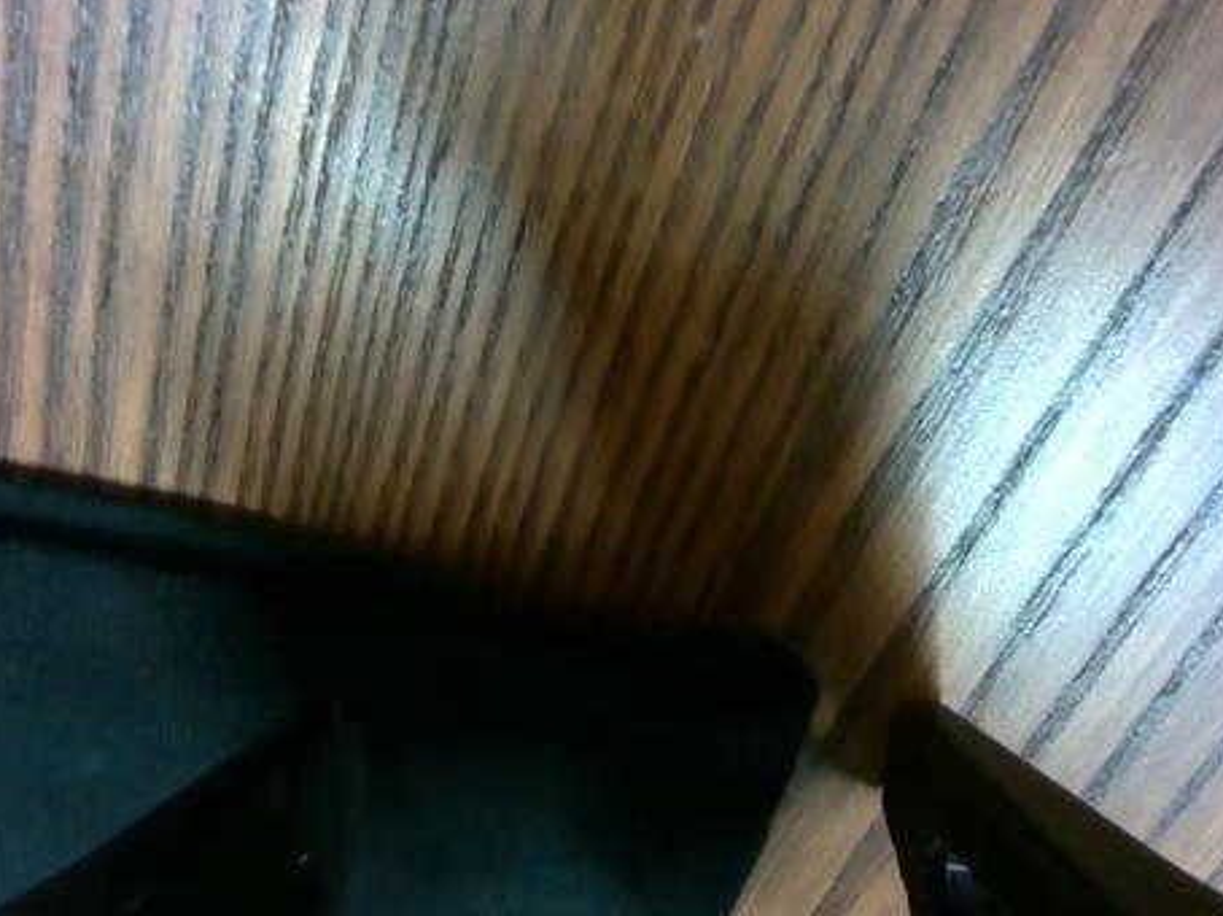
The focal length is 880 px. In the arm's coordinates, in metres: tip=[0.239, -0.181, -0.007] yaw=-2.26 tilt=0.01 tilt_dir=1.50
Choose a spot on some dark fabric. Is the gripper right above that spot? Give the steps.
Dark fabric: pixel (47, 642)
Where the gripper would land: (621, 748)
Error right in the image ≈ -0.059 m
Error up in the image ≈ 0.014 m
Image right, in the arm's axes = (cos(yaw), sin(yaw)) = (cos(-2.26), sin(-2.26)) = (-0.636, -0.772)
Image up, in the arm's axes = (-sin(yaw), cos(yaw)) = (0.772, -0.636)
Move = error right × image right + error up × image up = -0.059 × (-0.636, -0.772) + 0.014 × (0.772, -0.636) = (0.048, 0.037) m
Target = tip + move = (0.239, -0.181) + (0.048, 0.037) = (0.287, -0.144) m
Distance to move = √(0.048² + 0.037²) = 0.061 m
Lined up (within 0.02 m)? 0.061 ≥ 0.02, so no
